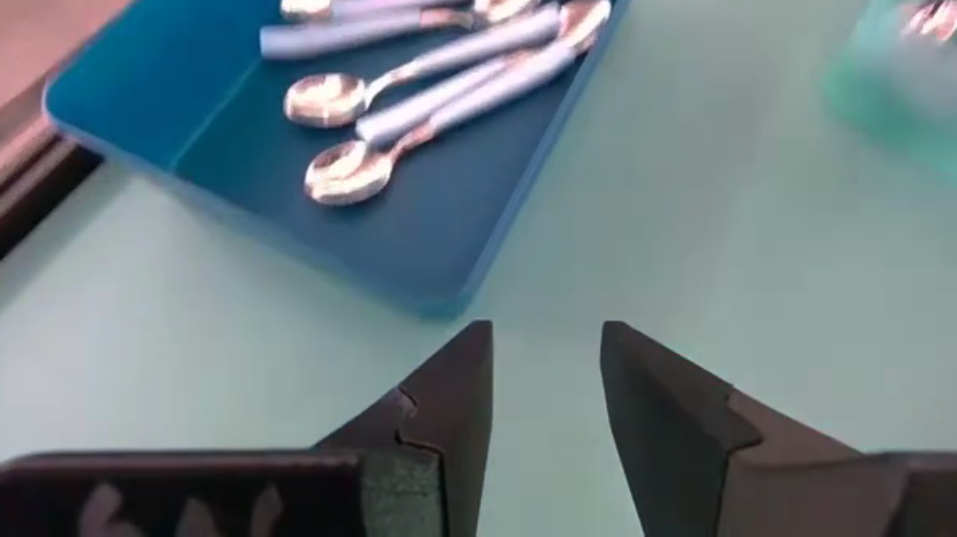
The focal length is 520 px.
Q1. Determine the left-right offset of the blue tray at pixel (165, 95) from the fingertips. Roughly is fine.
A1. left: 7 inches

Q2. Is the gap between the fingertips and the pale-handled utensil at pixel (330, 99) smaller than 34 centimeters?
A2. yes

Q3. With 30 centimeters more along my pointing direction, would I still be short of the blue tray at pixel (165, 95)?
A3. no

